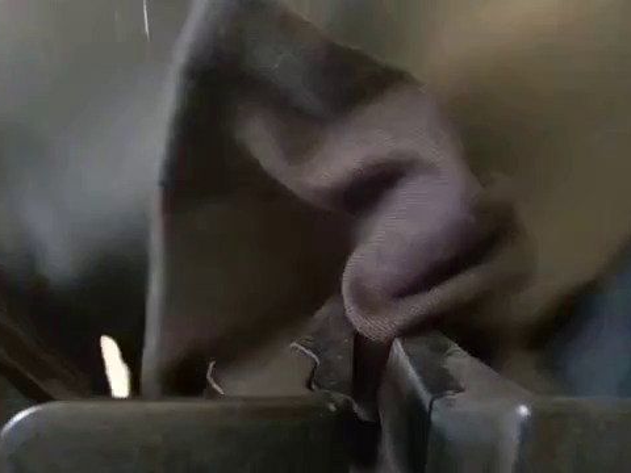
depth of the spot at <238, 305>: 13.6 cm
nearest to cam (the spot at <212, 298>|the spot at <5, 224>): the spot at <212, 298>
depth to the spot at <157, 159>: 15.1 cm
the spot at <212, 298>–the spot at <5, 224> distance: 9.9 cm
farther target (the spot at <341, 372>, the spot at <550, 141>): the spot at <550, 141>
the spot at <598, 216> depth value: 13.3 cm
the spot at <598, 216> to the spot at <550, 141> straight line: 3.0 cm
